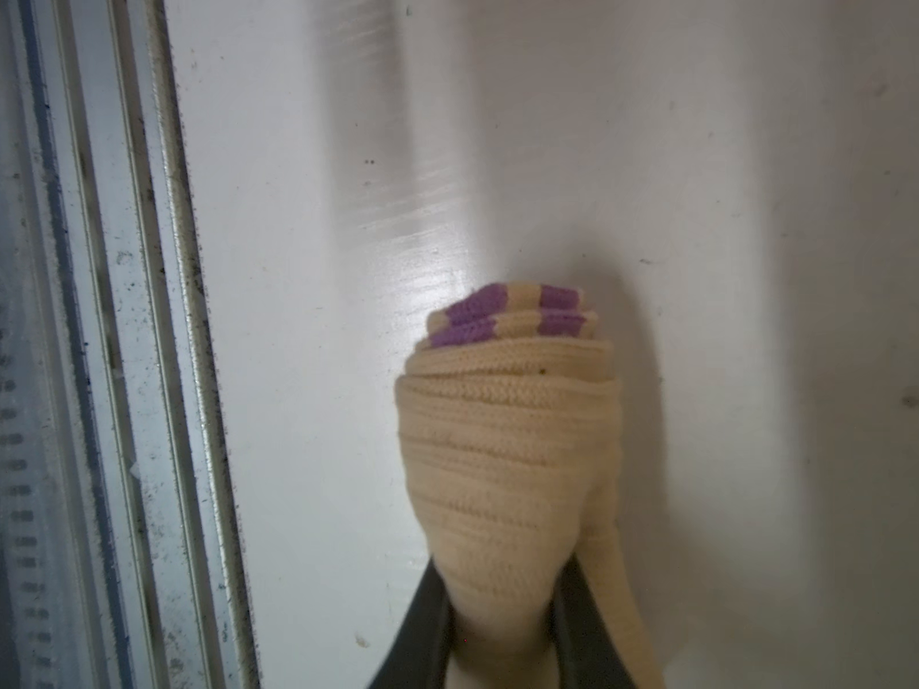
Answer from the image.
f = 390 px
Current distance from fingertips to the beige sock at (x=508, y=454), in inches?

approx. 1.5 inches

